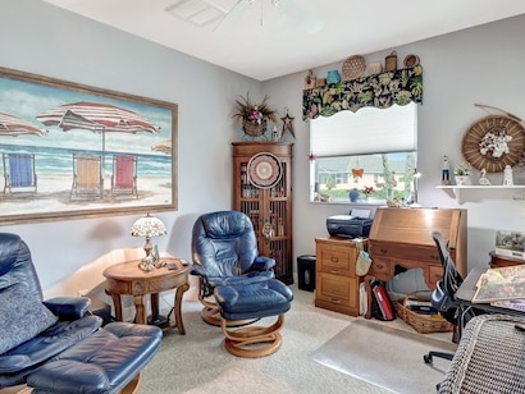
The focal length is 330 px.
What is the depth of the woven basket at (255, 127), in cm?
435.2
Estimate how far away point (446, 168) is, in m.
3.242
